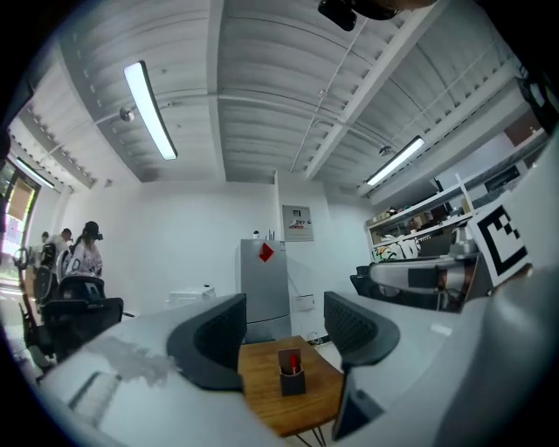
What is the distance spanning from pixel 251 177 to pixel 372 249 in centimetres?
273.7

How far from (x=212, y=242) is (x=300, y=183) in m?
1.682

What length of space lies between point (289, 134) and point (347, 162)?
46.50 inches

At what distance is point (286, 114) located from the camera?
4.242ft

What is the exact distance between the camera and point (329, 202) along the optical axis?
251.7 centimetres

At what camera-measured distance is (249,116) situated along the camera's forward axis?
1271 millimetres

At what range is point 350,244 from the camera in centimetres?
233.7

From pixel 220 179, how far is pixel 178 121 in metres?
1.074

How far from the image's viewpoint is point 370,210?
2.853 metres

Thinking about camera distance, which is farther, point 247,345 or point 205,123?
point 205,123

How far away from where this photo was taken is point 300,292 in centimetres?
164.7

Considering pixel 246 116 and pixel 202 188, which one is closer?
pixel 246 116

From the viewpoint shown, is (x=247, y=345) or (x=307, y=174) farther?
(x=307, y=174)

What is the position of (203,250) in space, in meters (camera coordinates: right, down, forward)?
(-1.123, 0.324, 1.649)

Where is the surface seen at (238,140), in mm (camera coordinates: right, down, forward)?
(-627, -1197, 1591)

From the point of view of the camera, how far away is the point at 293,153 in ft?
6.232

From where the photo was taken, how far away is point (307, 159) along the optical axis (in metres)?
2.026
